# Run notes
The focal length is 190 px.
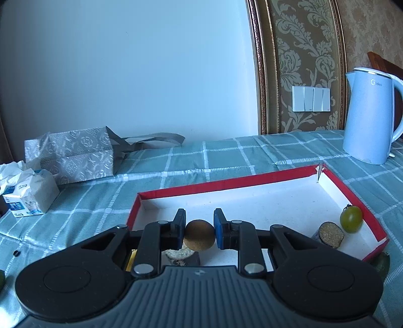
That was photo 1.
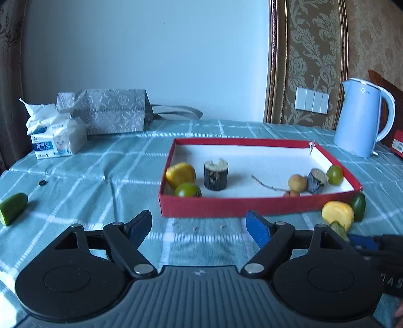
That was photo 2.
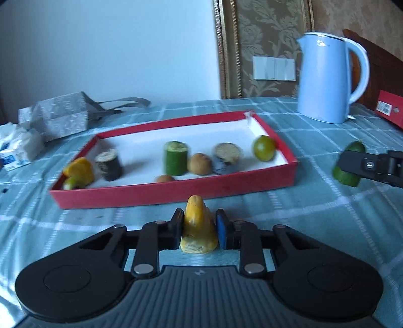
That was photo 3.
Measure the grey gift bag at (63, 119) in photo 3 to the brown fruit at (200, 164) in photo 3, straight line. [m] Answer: Around 0.471 m
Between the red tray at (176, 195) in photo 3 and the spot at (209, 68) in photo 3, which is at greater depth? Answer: The spot at (209, 68) in photo 3
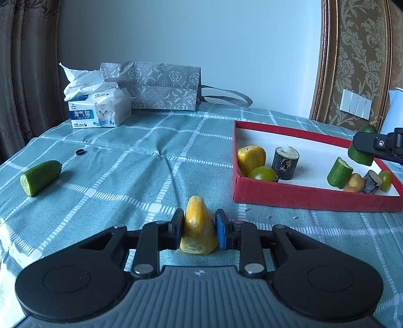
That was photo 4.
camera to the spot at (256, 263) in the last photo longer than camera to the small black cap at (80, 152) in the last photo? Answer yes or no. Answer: No
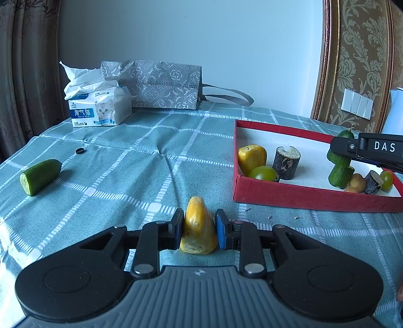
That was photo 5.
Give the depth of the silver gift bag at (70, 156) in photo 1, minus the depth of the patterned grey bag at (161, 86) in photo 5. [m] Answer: -0.066 m
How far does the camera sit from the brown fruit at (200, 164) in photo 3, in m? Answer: Around 0.234 m
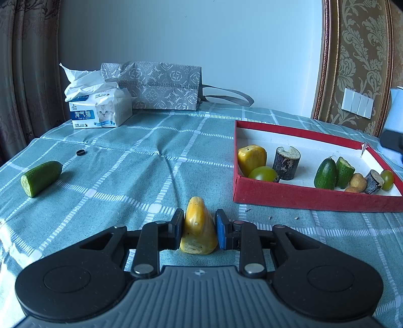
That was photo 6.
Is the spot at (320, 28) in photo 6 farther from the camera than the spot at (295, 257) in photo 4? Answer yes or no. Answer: Yes
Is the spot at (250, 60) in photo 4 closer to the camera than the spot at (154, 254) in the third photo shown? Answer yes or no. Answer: No
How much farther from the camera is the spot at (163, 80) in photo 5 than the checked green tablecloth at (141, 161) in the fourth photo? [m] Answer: 0.182 m
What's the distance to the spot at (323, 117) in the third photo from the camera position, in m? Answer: Around 0.387 m
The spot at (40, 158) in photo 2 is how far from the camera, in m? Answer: Around 0.354 m
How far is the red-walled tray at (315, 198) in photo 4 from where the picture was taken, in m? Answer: Around 0.179 m
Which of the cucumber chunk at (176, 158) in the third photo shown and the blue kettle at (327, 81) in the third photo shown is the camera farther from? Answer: The blue kettle
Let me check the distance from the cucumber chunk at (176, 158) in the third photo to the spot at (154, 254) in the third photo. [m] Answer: Around 0.177 m
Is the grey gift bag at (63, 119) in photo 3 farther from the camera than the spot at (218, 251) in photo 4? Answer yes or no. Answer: Yes
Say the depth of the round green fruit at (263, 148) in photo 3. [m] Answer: Around 0.242 m
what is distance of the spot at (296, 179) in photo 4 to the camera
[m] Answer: Around 0.242 m
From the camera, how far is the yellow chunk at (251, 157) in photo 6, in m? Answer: Around 0.219 m
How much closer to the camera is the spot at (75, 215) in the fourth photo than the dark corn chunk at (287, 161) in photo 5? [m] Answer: 0.054 m
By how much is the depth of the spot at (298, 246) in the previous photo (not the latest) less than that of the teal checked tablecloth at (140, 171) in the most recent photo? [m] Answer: 0.163 m
